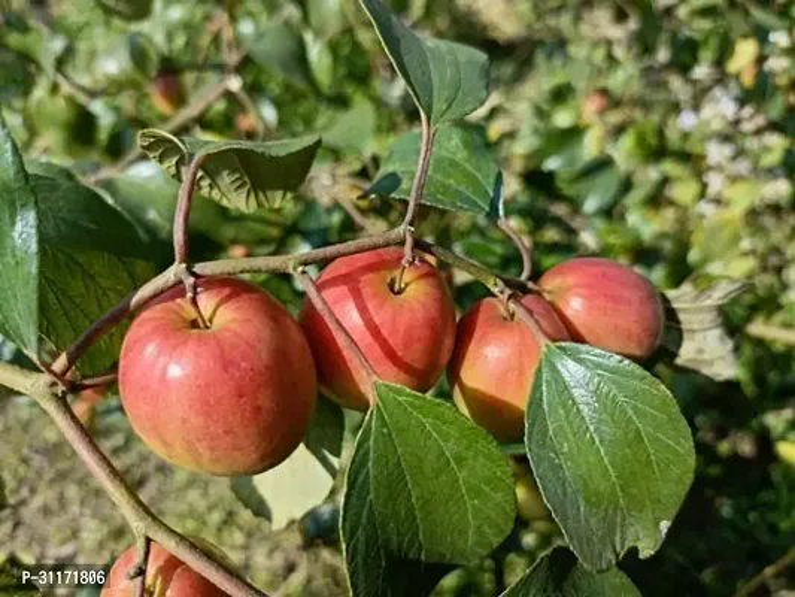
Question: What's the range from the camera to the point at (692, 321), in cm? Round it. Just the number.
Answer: 44

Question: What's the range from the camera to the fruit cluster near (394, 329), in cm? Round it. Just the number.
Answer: 35

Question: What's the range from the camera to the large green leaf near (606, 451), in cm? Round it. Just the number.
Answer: 34

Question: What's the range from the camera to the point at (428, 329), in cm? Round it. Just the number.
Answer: 35

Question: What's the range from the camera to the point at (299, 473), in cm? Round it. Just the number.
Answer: 42

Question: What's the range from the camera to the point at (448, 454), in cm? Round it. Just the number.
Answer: 34

